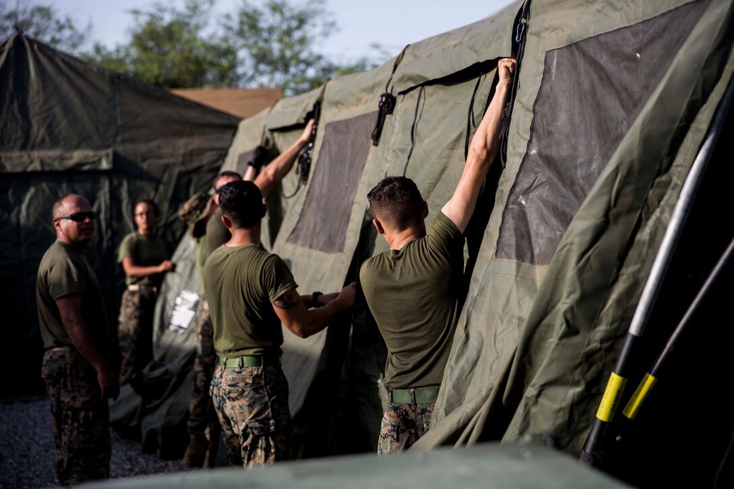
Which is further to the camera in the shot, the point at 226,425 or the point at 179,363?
the point at 179,363

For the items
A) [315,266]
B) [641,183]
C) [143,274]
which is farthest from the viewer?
[143,274]

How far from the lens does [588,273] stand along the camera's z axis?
2174 mm

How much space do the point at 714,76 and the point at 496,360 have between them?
122 cm

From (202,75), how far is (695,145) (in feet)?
82.4

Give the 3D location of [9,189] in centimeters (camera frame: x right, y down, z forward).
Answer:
(-419, -64, 837)

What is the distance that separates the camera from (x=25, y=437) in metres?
6.72

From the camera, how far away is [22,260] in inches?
327

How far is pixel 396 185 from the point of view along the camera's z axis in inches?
121

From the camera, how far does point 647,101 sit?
83.9 inches

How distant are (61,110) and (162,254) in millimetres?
2281

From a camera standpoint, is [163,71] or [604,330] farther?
[163,71]

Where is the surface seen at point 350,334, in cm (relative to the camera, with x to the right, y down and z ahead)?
(-9, 51, 406)

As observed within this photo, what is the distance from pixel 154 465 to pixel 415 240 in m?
3.90

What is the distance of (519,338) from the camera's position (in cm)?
233

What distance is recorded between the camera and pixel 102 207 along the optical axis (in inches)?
340

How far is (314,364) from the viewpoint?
4102 millimetres

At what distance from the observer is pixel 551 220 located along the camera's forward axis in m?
2.71

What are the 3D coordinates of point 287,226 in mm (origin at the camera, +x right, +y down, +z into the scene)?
(-644, -141, 5758)

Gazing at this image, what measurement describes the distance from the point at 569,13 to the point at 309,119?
3256 millimetres

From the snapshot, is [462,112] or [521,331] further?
[462,112]

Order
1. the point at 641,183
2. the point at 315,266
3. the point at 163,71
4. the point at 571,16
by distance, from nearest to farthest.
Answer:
the point at 641,183 < the point at 571,16 < the point at 315,266 < the point at 163,71

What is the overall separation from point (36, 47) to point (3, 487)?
5303 mm
